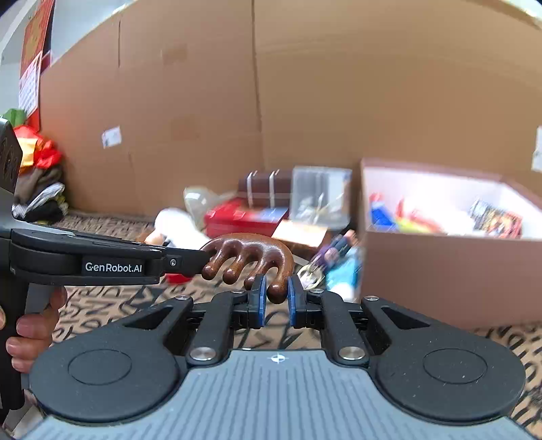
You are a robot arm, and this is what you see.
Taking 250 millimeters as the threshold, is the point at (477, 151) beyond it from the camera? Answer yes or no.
yes
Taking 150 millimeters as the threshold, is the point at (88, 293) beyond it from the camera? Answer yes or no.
yes
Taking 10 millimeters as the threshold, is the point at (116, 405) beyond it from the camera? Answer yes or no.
yes
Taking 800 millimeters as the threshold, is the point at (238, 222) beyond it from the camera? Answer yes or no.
no
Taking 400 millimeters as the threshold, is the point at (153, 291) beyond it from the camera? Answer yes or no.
no
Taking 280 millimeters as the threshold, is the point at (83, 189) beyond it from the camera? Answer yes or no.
yes
